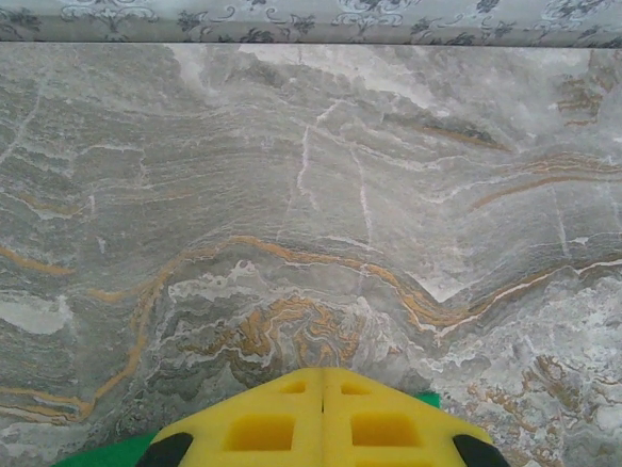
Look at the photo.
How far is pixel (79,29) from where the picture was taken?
17.5cm
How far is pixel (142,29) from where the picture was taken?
18.2cm
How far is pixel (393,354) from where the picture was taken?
17.4cm
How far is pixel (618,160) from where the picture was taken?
22.8cm
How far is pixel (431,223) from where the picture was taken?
19.0cm
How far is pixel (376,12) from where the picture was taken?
19.7cm
